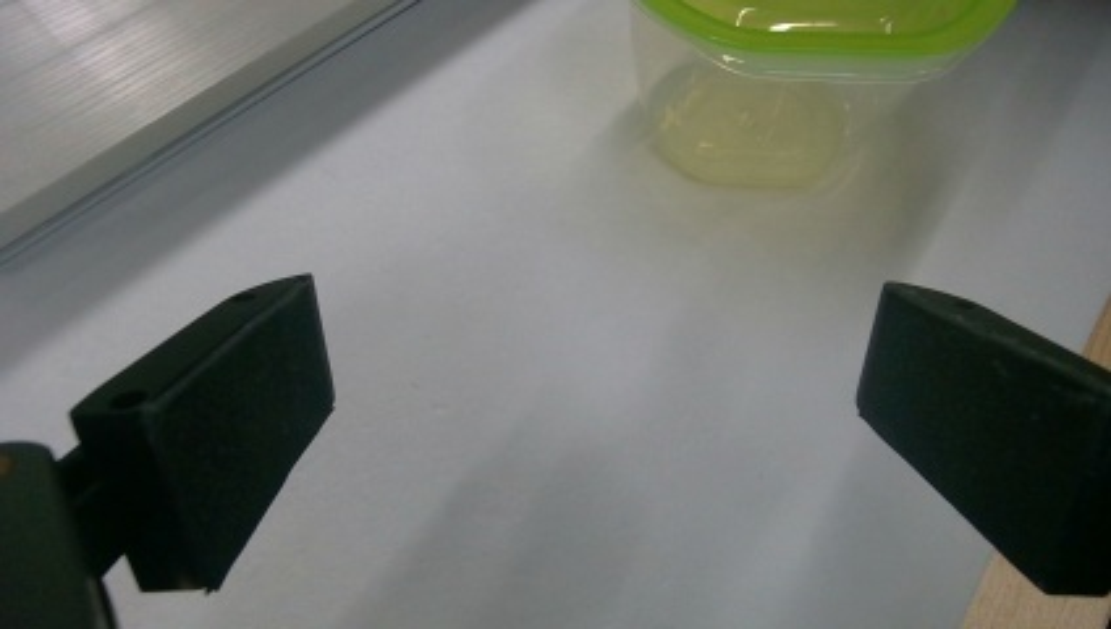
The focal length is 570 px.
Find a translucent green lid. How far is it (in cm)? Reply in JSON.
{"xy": [881, 35], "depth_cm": 12.7}
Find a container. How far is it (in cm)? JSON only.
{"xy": [769, 74], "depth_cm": 13.2}
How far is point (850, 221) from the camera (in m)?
0.181
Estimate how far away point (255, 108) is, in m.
0.215
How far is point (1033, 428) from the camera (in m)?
0.065
